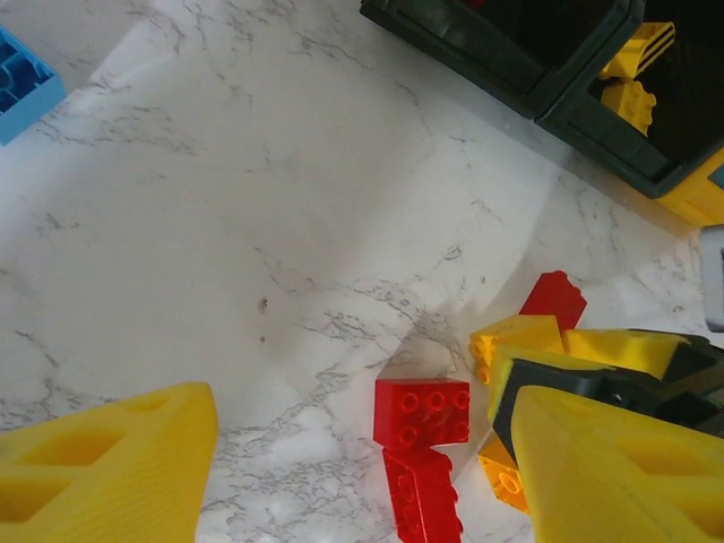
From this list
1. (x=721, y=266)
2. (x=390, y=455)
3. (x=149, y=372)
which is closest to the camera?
(x=721, y=266)

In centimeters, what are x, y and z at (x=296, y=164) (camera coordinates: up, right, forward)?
(5.3, -3.2, 22.5)

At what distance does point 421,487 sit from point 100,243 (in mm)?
179

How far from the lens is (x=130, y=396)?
18.6 cm

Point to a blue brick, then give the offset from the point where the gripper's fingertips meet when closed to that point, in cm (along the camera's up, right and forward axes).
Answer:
[23, 84], offset (10.0, -12.8, 7.0)

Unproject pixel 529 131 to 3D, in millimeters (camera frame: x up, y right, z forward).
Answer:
(93, 114, 298)

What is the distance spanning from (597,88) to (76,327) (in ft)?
1.183

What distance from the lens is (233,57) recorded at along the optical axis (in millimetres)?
215

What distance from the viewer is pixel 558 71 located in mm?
243

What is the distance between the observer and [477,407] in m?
0.262

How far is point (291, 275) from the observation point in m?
0.220

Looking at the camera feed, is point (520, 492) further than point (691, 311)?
No

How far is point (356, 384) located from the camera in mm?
230

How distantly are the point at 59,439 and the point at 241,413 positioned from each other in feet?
0.463

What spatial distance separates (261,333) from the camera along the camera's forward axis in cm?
21.1

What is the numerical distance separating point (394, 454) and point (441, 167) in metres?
0.162

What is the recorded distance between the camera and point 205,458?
0.091 m

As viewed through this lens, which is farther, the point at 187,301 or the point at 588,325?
the point at 588,325
